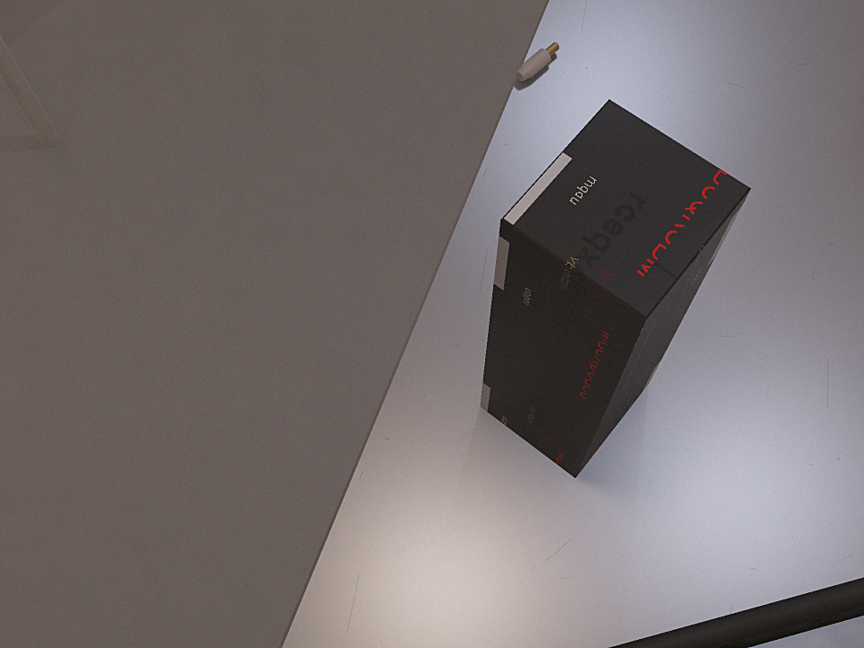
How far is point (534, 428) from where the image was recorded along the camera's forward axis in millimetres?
524

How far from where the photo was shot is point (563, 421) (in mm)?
487

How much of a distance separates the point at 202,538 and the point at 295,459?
15.6 cm

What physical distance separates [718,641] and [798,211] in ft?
0.95

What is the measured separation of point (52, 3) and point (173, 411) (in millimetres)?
762

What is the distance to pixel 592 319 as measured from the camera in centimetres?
38.5

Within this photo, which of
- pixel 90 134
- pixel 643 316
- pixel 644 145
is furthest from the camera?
pixel 90 134

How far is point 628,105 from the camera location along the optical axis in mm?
637

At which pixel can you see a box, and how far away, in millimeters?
(598, 280), 362 millimeters

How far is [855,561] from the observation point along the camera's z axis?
0.52 m

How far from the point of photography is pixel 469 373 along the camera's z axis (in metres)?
0.57

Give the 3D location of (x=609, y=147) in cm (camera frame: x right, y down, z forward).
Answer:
(6.6, -6.6, 38.5)

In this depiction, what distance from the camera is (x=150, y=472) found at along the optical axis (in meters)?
1.37

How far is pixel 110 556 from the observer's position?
132.9cm

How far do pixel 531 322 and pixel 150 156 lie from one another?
1.27m

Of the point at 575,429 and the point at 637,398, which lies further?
the point at 637,398

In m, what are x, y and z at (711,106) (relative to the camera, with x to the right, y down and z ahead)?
(0.173, -0.134, 0.637)

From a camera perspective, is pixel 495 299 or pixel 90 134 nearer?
pixel 495 299
